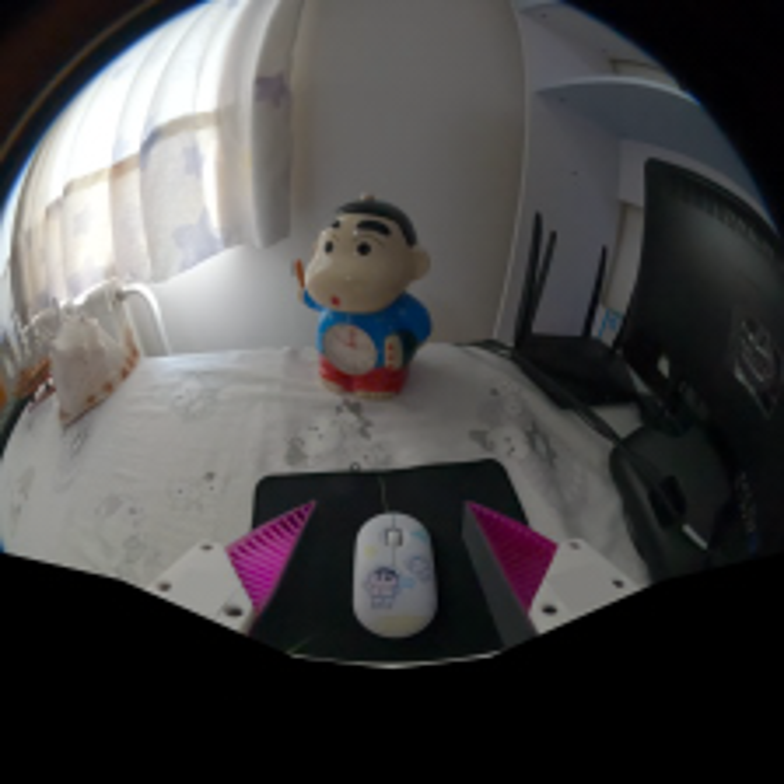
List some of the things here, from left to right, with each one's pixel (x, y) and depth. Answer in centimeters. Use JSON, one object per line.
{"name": "black mouse pad", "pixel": [306, 614], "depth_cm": 17.7}
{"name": "cartoon boy figurine clock", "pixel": [362, 271], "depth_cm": 26.2}
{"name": "white computer mouse", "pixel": [393, 565], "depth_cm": 19.8}

